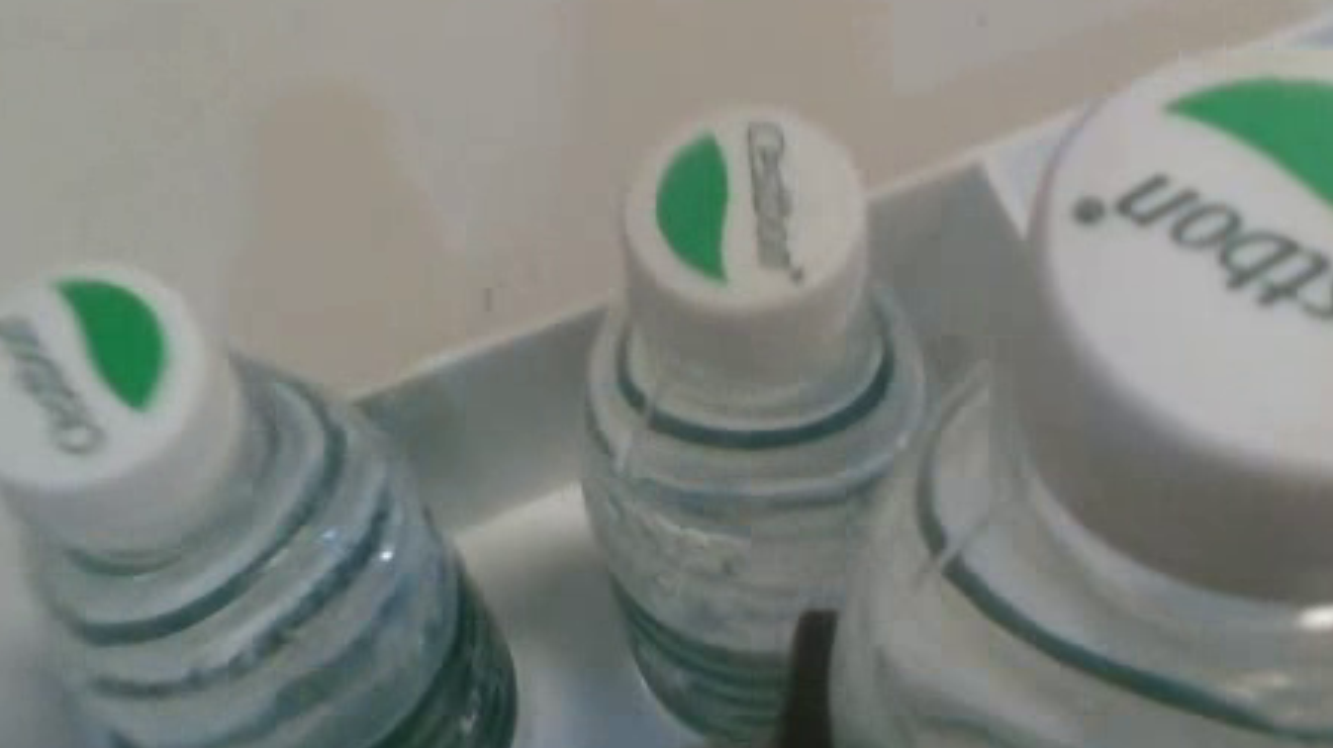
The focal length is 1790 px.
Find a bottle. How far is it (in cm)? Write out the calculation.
Pixel: (265, 618)
Opposite edges: (57, 658), (400, 464)
Apparent size = √((400 − 57)² + (658 − 464)²) = 394 px
True size ≈ 5.7 cm
Depth = focal length × true size / apparent size = 1790 × 5.7 / 394 = 25.9 cm
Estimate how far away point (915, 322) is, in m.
0.42
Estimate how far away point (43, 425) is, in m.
0.22
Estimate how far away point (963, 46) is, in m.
0.48
